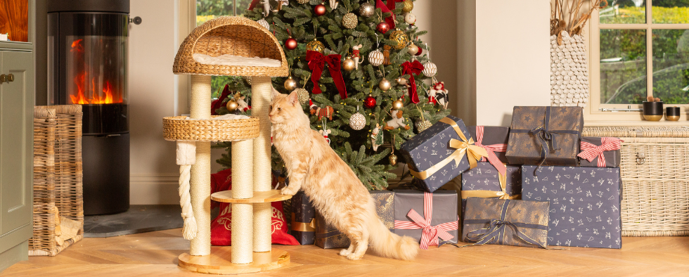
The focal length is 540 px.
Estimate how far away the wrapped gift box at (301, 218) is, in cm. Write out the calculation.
Opposite edges: (302, 191), (302, 244)
Actual span: about 29.5 cm
Apparent span = 244 - 191 = 53 px
Depth = focal length * actual span / apparent span = 540 * 29.5 / 53 = 300.6 cm
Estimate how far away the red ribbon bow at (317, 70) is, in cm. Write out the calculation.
Opposite edges: (307, 50), (345, 98)
Actual span: about 34.2 cm
Apparent span = sqrt((345 - 307)^2 + (98 - 50)^2) = 61 px
Depth = focal length * actual span / apparent span = 540 * 34.2 / 61 = 302.8 cm
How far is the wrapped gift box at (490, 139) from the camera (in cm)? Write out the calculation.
Opposite edges: (467, 128), (509, 128)
Actual span: about 24.7 cm
Apparent span = 509 - 467 = 42 px
Depth = focal length * actual span / apparent span = 540 * 24.7 / 42 = 317.6 cm
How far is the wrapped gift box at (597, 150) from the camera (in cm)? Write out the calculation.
Opposite edges: (577, 155), (619, 155)
Actual span: about 23.7 cm
Apparent span = 619 - 577 = 42 px
Depth = focal length * actual span / apparent span = 540 * 23.7 / 42 = 304.7 cm
